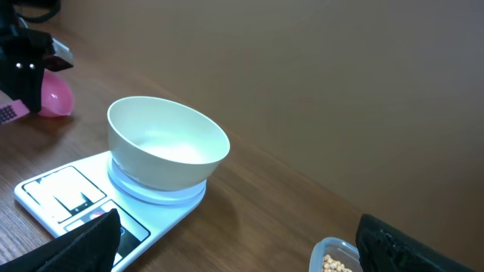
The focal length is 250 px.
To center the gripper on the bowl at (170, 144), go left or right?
left
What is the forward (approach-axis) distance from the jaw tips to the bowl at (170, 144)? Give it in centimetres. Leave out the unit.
28.4
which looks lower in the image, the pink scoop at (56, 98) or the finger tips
the finger tips
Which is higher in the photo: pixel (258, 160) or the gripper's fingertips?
pixel (258, 160)
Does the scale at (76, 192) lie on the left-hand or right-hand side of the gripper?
left
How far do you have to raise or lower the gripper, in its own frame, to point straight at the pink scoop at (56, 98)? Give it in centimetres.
4.1 down
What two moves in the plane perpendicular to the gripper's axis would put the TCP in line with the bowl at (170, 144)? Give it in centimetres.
11.4 left; 10.8 down
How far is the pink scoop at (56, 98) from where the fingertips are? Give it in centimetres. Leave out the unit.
44.6
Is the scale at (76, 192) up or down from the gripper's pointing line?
down
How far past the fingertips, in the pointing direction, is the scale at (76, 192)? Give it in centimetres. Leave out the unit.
15.4
